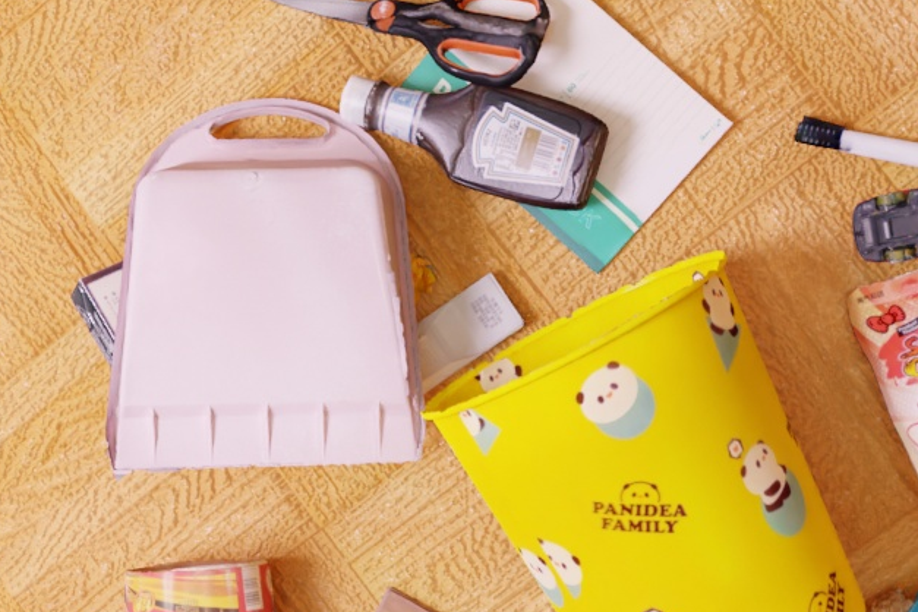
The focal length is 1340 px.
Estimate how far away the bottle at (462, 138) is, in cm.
98.9
